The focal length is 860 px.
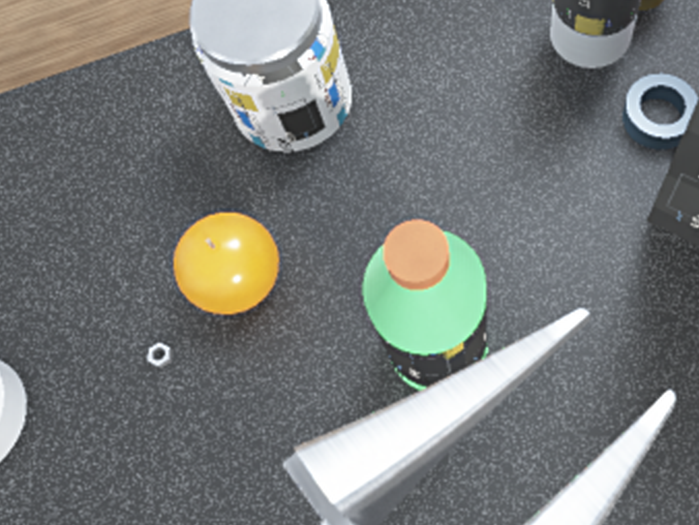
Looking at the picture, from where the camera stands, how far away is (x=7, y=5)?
1.666 m

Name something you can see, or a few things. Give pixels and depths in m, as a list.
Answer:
- jar (271, 52): 0.509 m

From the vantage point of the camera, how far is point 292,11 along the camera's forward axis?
20.36 inches

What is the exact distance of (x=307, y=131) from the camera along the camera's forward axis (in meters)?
0.587

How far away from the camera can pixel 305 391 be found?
21.89 inches

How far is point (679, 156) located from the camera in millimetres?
461

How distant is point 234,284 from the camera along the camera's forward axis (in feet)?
1.752
